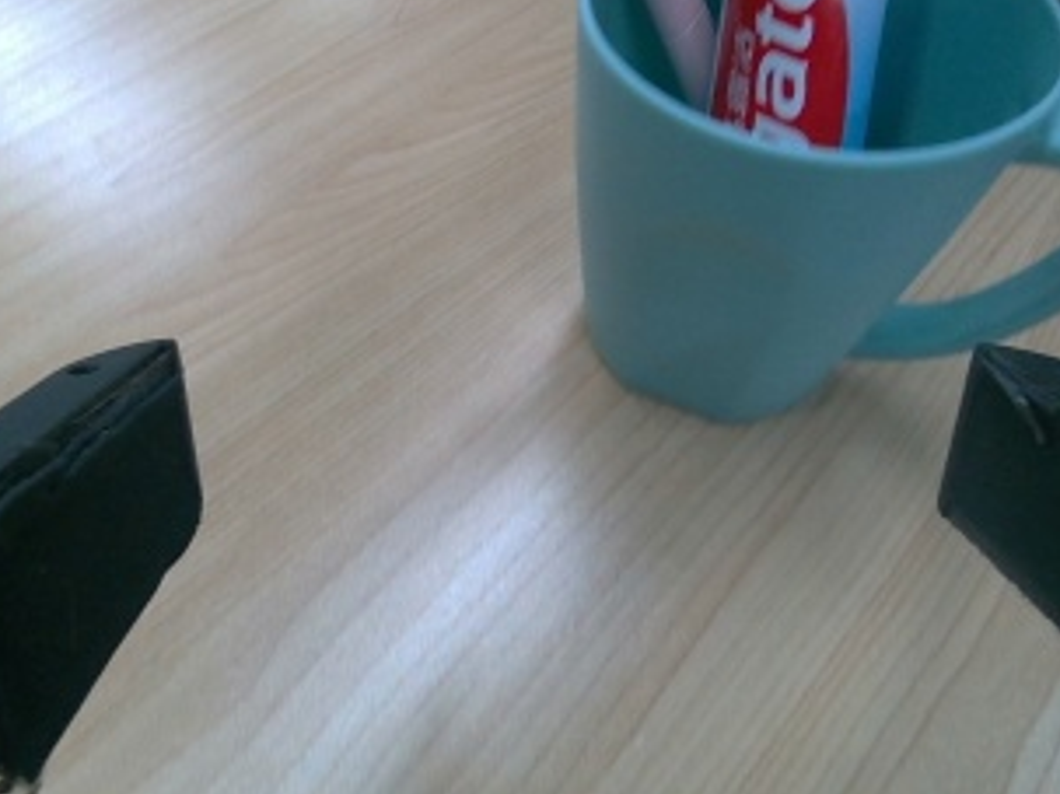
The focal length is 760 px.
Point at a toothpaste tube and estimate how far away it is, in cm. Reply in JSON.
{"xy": [802, 1], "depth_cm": 13.5}
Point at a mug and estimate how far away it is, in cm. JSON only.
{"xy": [760, 246], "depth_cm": 14.0}
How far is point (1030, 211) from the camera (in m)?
0.247
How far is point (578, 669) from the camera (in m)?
0.174
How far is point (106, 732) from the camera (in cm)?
16.8
